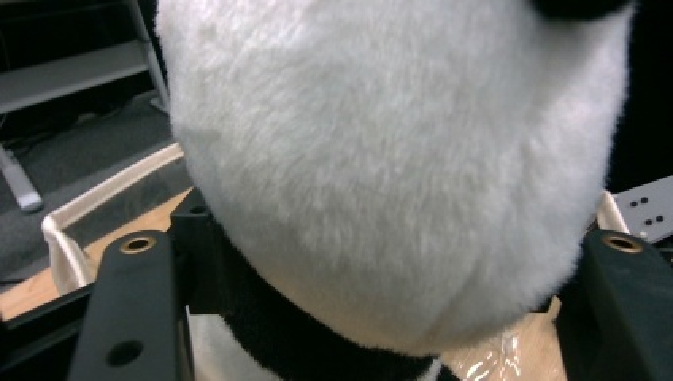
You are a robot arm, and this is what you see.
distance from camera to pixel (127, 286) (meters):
0.06
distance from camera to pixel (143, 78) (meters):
2.03
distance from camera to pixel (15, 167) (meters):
1.47
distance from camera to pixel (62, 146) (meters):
1.67
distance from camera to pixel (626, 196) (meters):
0.29
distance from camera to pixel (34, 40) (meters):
1.46
